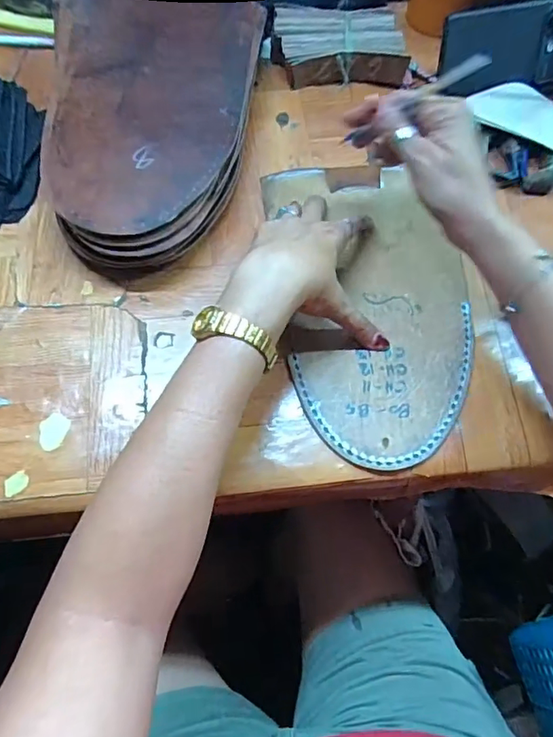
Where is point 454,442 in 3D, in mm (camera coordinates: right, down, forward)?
(135, 56, 385)

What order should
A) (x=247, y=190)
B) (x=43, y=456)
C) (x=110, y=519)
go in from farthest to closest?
(x=247, y=190)
(x=43, y=456)
(x=110, y=519)

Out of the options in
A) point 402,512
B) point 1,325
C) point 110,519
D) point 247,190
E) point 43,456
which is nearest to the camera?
point 110,519

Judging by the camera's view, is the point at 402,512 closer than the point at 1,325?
No

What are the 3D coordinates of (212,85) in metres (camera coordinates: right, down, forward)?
(-0.058, -0.260, 0.475)

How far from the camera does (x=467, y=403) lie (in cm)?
39.9

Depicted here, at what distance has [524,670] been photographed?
52.3 cm

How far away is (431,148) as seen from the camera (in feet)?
1.19

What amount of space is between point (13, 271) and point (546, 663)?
61.2 cm

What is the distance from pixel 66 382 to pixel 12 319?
0.249 ft

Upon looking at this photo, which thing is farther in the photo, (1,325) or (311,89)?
(311,89)

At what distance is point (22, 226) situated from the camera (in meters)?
0.46

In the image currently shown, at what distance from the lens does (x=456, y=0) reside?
0.59m

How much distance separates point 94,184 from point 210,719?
0.50 metres

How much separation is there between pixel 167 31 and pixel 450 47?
27.8 centimetres

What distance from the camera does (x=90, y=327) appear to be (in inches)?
16.44

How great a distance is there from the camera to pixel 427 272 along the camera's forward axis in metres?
0.45

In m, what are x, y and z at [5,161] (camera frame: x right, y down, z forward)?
(-0.243, -0.186, 0.463)

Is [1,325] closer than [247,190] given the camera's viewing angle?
Yes

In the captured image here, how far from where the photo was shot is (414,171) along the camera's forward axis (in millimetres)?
374

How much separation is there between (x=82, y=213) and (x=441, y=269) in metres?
0.30

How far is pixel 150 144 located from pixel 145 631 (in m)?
0.38

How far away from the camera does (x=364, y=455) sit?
0.38m
